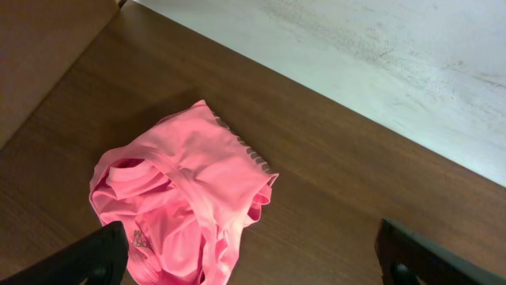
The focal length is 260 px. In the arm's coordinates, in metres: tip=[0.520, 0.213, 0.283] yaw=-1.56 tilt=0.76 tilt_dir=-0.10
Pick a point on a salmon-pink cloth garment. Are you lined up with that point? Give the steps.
Salmon-pink cloth garment: pixel (182, 184)
Spot straight below the gripper: (231, 224)
Gap right in the picture ≈ -0.062 m
Gap up in the picture ≈ 0.047 m
Picture right, in the arm's axes = (cos(yaw), sin(yaw)) = (cos(-1.56), sin(-1.56)) = (0.011, -1.000)
Picture up, in the arm's axes = (-sin(yaw), cos(yaw)) = (1.000, 0.011)
Move = gap right · picture right + gap up · picture up = -0.062 · (0.011, -1.000) + 0.047 · (1.000, 0.011) = (0.046, 0.063) m
Target = tip + move = (0.520, 0.213) + (0.046, 0.063) = (0.566, 0.276) m
Length of the move = √(0.046² + 0.063²) = 0.078 m
Lined up (within 0.02 m)? 0.078 ≥ 0.02, so no
